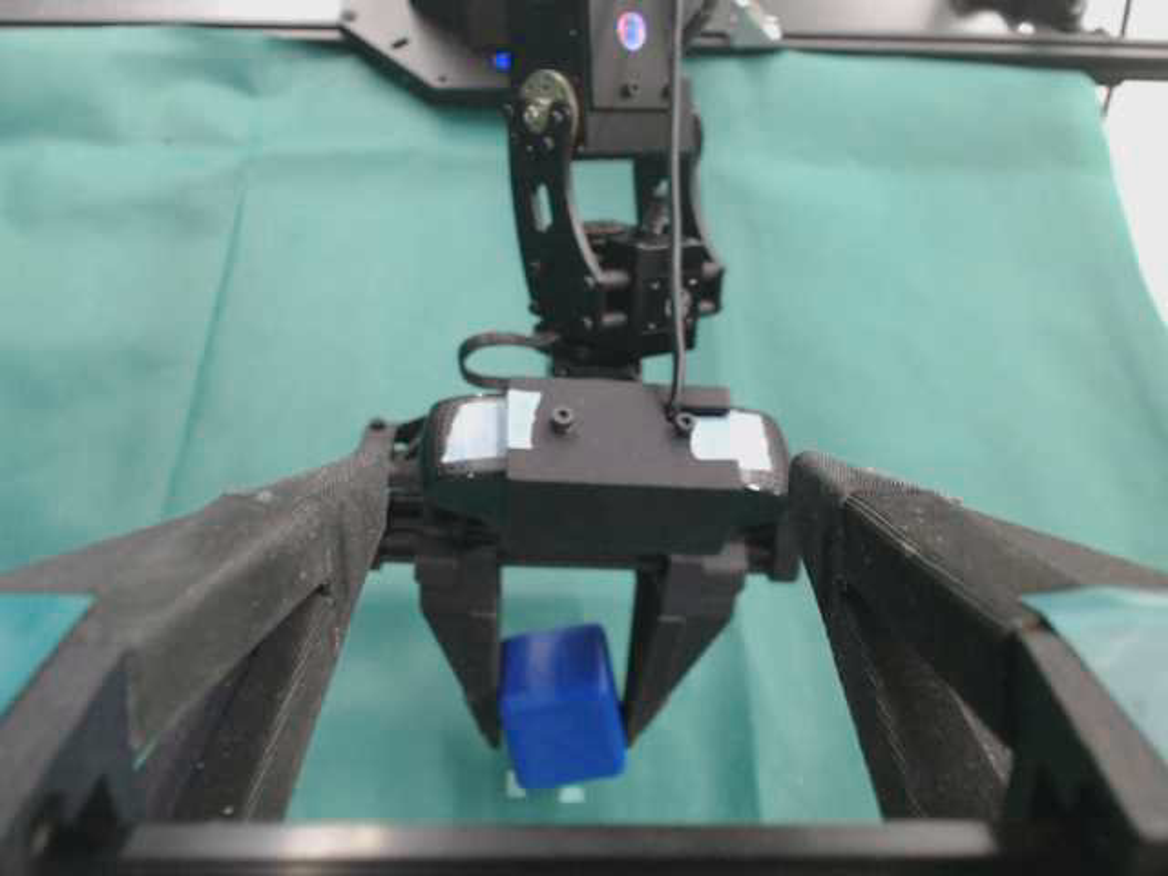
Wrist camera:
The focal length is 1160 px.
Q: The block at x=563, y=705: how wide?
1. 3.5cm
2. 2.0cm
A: 1.
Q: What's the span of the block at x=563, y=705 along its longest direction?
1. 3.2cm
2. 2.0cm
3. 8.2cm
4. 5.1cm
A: 4.
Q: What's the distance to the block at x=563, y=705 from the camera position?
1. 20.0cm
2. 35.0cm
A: 2.
